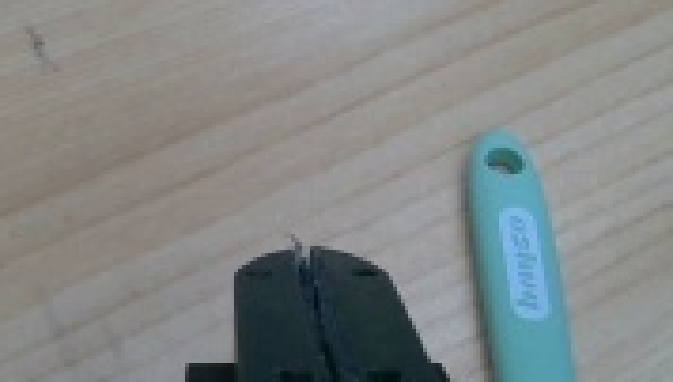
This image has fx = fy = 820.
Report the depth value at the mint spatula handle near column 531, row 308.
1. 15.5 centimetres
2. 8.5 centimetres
1.

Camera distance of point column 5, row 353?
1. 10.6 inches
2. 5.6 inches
2.

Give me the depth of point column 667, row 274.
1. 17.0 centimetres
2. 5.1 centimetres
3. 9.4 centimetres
1.

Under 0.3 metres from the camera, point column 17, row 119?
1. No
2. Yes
2.

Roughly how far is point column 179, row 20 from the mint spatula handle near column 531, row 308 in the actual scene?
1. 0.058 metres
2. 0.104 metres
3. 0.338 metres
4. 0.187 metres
2.

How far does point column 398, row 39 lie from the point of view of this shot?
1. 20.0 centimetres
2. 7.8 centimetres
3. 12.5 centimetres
1.

